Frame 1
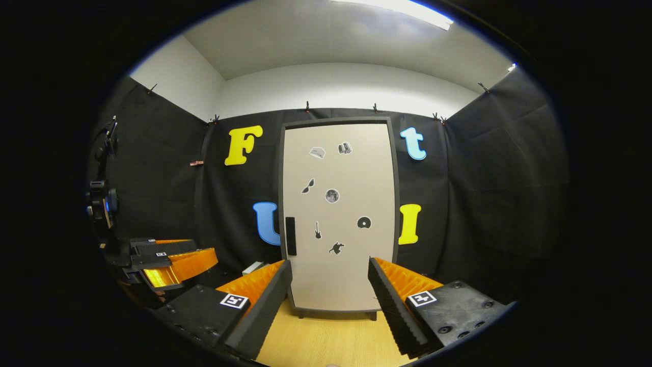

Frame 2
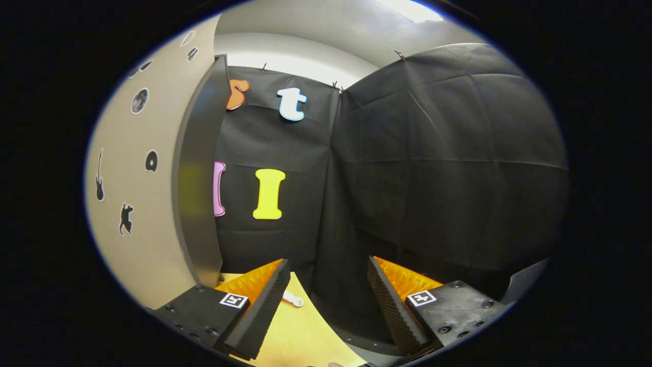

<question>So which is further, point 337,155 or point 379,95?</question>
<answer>point 337,155</answer>
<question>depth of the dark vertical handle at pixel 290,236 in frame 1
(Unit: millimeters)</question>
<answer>about 499 millimetres</answer>
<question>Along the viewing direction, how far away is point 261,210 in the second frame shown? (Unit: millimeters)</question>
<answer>about 294 millimetres</answer>
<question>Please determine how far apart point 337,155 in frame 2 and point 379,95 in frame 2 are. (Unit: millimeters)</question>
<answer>about 167 millimetres</answer>
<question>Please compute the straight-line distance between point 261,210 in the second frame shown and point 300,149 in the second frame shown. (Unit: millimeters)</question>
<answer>about 160 millimetres</answer>
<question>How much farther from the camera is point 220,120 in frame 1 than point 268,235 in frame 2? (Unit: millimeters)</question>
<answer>753 millimetres</answer>
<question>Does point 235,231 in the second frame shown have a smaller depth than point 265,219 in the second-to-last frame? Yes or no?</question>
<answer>yes</answer>
